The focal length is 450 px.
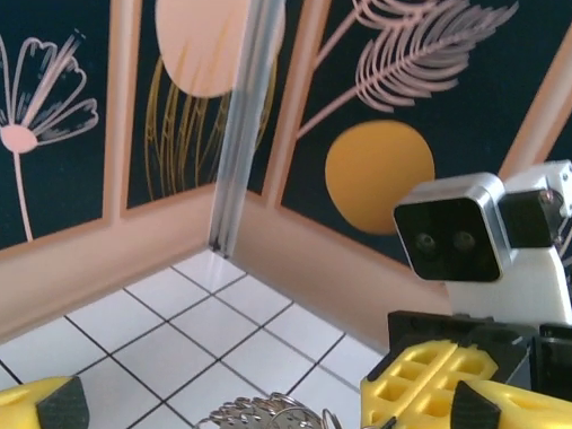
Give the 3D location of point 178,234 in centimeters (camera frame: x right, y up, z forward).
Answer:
(-19.3, -3.6, 79.6)

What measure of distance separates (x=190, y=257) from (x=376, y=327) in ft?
1.142

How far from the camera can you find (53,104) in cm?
49.6

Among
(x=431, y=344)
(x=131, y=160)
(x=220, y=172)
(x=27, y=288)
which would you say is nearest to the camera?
(x=431, y=344)

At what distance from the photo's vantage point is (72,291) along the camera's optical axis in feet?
2.026

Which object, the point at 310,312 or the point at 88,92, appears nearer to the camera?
the point at 88,92

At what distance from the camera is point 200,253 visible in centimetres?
81.2

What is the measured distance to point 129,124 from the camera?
601 mm

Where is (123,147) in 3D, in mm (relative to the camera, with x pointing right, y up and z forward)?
(-225, 93, 610)

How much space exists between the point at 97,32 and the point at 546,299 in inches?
20.34

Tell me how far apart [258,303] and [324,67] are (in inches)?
15.21

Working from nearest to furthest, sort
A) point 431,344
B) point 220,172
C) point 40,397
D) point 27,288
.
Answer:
point 40,397 → point 431,344 → point 27,288 → point 220,172

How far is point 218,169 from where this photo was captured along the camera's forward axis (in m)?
0.821

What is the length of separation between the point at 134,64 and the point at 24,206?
22.3 centimetres

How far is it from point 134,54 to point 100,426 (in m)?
0.444

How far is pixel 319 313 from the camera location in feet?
2.416

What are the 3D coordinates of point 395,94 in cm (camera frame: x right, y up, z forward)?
(15.7, 17.2, 66.1)

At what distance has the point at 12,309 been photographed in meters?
0.547

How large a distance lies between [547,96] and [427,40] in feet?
0.548

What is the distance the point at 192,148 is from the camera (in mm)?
734

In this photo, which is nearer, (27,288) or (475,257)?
(475,257)

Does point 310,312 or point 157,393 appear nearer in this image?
point 157,393

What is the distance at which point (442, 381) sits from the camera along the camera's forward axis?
0.542 ft
